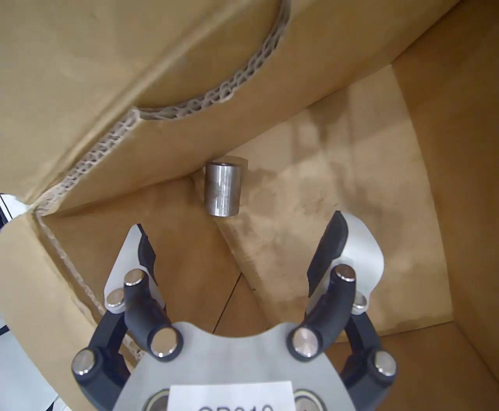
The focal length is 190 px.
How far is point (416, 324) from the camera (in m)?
0.212
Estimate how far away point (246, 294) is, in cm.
24.2
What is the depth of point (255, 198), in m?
0.222
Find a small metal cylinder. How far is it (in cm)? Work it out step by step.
Location: (223, 189)
Endpoints: (221, 216), (224, 162)
Size in the image = √((224 − 221)² + (216 − 162)²) = 54 px
Physical size ≈ 5.7 cm
Distance = focal length × physical size / size in the image = 190 × 5.7 / 54 = 20.1 cm
